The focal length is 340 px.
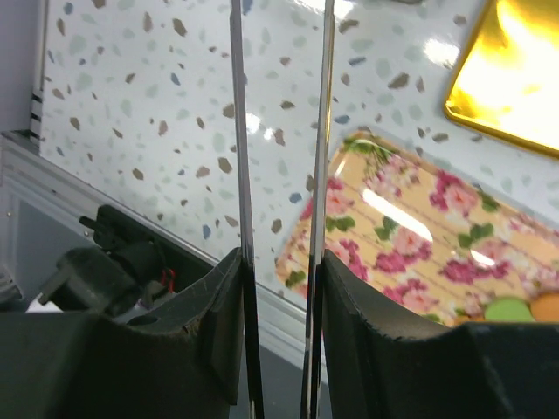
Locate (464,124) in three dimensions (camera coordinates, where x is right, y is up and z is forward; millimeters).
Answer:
(167, 85, 321)

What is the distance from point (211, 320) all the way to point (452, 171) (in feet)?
1.081

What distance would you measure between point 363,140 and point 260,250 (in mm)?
190

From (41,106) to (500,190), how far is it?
2.018 feet

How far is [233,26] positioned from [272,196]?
18.8 centimetres

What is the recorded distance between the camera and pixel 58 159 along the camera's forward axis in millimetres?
506

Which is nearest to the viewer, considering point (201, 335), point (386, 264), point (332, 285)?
point (201, 335)

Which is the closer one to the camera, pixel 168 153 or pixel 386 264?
pixel 386 264

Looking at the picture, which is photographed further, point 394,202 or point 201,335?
point 394,202

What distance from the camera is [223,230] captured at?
454 millimetres

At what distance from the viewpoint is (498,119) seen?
314 mm

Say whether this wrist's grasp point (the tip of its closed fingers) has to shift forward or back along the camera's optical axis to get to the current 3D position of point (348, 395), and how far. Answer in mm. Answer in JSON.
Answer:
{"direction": "back", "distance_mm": 66}

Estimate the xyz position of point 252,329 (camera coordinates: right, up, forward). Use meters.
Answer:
(-0.013, -0.043, 0.130)

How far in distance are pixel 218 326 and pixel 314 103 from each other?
318mm

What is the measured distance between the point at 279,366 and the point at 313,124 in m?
0.343

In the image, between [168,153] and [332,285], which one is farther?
[168,153]

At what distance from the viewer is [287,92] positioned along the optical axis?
0.368 meters

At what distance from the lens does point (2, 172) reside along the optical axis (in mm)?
545

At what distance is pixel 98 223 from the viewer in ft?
1.648

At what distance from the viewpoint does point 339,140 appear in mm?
368

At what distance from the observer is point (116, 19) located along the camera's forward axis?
403 mm

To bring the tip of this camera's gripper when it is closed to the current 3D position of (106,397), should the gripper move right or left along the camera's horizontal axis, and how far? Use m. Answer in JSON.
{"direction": "left", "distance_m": 0.020}

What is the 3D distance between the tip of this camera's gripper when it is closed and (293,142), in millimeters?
255

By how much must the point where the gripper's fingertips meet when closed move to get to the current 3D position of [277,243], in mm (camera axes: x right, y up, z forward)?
(-10, -19, 286)

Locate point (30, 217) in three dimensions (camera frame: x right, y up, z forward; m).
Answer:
(-0.424, -0.005, 0.562)

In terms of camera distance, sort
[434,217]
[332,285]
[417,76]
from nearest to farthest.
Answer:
[332,285] → [417,76] → [434,217]

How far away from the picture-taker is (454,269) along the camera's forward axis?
36.9 cm
